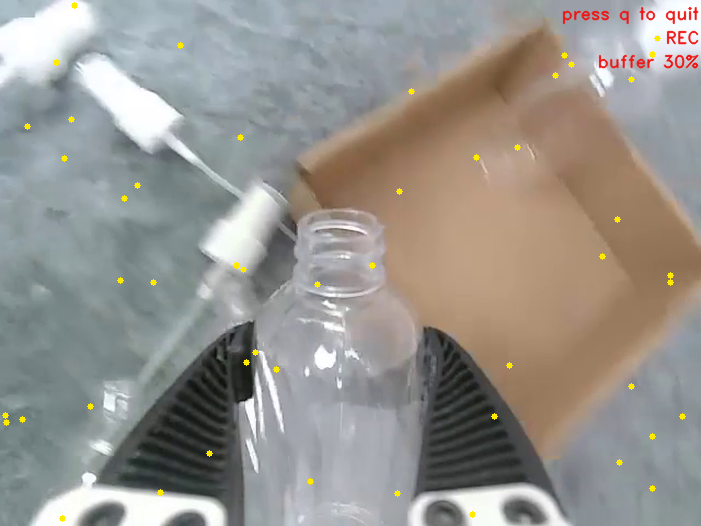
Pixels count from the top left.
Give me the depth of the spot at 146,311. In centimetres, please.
22.5 centimetres

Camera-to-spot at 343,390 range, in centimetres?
11.9 centimetres

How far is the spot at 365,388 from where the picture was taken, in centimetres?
12.0 centimetres

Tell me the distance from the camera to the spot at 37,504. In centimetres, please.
20.0 centimetres

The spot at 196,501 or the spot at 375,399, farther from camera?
the spot at 375,399

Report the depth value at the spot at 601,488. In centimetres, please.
26.0 centimetres

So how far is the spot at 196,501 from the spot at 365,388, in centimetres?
5.1 centimetres

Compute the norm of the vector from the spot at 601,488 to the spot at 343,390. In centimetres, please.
21.1 centimetres

